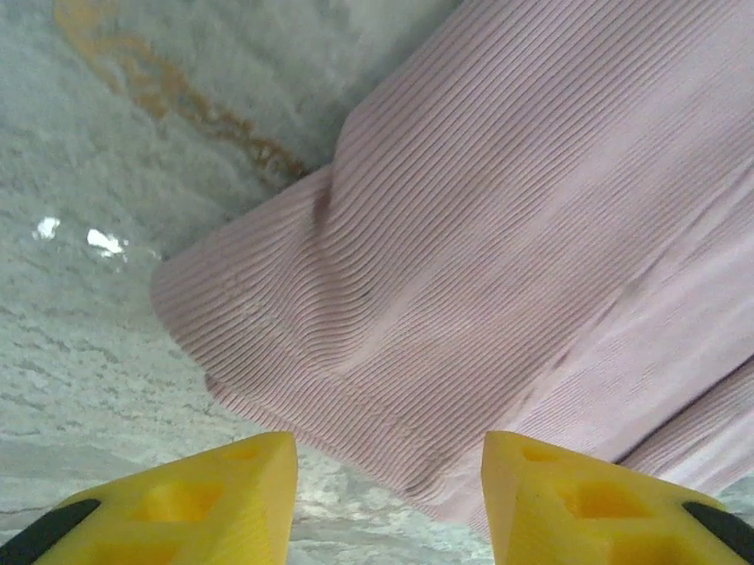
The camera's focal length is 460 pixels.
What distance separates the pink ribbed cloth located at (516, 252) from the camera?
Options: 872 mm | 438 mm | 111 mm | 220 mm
111 mm
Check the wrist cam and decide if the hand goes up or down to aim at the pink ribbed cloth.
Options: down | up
up
